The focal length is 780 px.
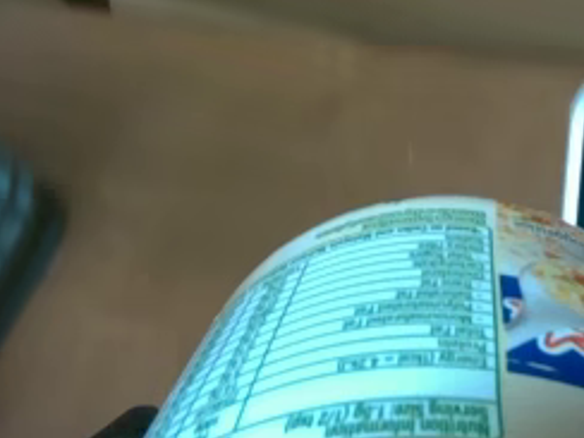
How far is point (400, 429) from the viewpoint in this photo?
0.217 ft

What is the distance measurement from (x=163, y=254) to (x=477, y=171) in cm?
24.7

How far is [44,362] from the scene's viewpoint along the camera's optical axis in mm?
621

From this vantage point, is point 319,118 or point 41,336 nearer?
point 319,118

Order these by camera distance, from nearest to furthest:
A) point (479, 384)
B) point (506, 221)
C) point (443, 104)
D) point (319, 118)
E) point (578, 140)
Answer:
1. point (479, 384)
2. point (506, 221)
3. point (578, 140)
4. point (443, 104)
5. point (319, 118)

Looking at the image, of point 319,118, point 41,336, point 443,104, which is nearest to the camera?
point 443,104

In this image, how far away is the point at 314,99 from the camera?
0.601 m

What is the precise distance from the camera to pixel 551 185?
1.506ft

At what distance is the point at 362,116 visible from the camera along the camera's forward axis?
0.568m

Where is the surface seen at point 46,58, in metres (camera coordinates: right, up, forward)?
(-0.237, 0.161, 0.825)

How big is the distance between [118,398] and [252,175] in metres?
0.178

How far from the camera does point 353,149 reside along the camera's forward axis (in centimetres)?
55.8

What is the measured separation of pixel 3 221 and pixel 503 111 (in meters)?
0.378

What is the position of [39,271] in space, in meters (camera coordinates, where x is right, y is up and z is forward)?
(-0.194, -0.040, 0.671)

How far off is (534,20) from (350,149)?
0.160 meters

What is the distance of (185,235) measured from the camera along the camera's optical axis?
60.6cm

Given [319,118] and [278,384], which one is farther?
[319,118]

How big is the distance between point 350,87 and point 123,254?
216mm

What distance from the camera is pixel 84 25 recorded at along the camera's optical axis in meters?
0.820

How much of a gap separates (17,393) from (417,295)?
1.933 feet

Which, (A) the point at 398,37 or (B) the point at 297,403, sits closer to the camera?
(B) the point at 297,403

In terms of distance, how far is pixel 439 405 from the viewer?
6.7 centimetres

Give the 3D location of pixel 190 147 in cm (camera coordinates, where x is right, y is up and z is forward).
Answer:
(-7.8, 5.9, 65.0)
